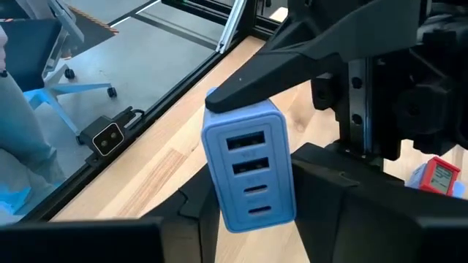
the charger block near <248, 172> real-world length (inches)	2
